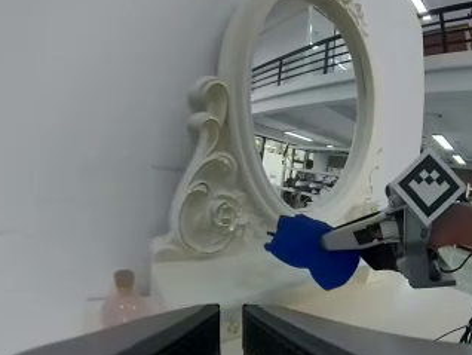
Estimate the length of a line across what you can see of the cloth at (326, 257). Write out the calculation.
Real size: about 13.2 cm
Opposite edges: (278, 226), (353, 274)
Size in pixels = sqrt((353 - 278)^2 + (274 - 226)^2) = 89 px
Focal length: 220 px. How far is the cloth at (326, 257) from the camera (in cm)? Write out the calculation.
Distance from the camera = focal length * real size / size in pixels = 220 * 13.2 / 89 = 32.6 cm
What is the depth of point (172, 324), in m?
0.083
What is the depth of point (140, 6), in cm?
32.0
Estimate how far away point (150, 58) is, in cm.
35.3
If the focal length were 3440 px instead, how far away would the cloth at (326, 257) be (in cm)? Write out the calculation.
Distance from the camera = focal length * real size / size in pixels = 3440 * 13.2 / 89 = 510.2 cm
